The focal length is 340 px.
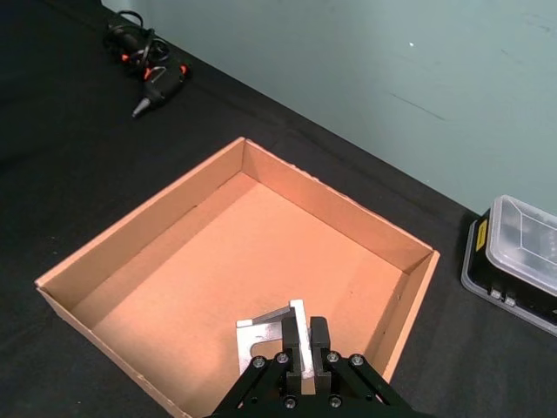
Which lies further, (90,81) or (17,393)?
(90,81)

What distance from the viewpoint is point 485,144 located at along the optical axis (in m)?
0.581

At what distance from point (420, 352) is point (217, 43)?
785mm

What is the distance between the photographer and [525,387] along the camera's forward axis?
256 mm

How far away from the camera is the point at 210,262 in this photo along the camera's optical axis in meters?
0.271

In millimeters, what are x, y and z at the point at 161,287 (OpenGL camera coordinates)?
(-85, -57, -250)

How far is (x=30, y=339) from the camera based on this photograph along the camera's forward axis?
0.213 meters

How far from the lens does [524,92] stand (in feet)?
1.666

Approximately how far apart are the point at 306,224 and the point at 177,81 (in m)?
0.239

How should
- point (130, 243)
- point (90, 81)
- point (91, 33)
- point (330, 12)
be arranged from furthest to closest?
1. point (330, 12)
2. point (91, 33)
3. point (90, 81)
4. point (130, 243)

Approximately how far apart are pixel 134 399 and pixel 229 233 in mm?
137

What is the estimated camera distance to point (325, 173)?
37.1cm

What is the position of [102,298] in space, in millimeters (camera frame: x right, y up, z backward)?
(-122, -61, -236)

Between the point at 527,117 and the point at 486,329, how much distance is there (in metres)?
0.401

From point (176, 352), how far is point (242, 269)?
0.254 feet

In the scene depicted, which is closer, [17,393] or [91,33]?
[17,393]

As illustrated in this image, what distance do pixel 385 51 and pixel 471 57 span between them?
136mm

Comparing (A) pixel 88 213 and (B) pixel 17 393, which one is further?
(A) pixel 88 213

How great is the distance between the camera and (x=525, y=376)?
0.857ft

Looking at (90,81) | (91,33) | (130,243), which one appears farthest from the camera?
(91,33)

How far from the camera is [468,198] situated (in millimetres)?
656

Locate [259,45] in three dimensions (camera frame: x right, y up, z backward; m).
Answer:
(-0.039, 0.356, -0.739)

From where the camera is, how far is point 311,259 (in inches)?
11.51
